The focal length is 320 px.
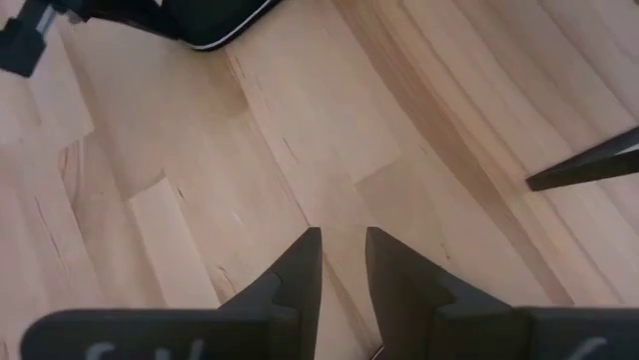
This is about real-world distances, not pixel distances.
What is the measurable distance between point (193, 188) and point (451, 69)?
240mm

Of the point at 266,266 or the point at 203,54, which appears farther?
the point at 203,54

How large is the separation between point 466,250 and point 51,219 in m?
0.36

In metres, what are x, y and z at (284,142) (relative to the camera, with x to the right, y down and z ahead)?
(-0.028, -0.034, 0.275)

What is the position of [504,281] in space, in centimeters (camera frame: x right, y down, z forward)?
(13.6, 7.1, 23.3)

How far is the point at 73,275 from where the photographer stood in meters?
0.28

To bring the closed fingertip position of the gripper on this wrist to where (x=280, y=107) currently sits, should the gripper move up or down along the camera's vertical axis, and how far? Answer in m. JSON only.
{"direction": "up", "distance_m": 0.084}

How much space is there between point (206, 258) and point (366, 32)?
23.7 cm

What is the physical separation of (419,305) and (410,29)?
0.893 feet

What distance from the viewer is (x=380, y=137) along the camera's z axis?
0.27m

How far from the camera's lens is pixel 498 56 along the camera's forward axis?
0.27 meters

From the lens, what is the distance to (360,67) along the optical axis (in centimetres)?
28.0

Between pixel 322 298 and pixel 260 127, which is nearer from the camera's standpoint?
pixel 322 298

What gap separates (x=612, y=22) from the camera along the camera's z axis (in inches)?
10.23

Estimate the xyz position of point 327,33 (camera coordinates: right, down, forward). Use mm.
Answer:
(9, -134, 290)

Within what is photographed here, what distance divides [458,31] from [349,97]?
0.358ft

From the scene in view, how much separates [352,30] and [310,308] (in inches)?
10.78

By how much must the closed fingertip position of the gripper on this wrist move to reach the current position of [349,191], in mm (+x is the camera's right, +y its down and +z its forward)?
(15, -12, 151)

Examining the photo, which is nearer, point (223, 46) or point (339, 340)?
point (339, 340)

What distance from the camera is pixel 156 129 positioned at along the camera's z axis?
0.964 ft

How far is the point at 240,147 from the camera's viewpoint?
0.917 feet

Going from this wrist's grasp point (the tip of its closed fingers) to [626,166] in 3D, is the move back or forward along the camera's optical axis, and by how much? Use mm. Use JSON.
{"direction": "forward", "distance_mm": 50}

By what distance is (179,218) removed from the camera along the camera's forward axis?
0.27 metres

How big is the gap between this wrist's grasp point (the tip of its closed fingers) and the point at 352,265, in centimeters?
14.7

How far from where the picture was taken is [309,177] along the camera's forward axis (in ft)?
0.88
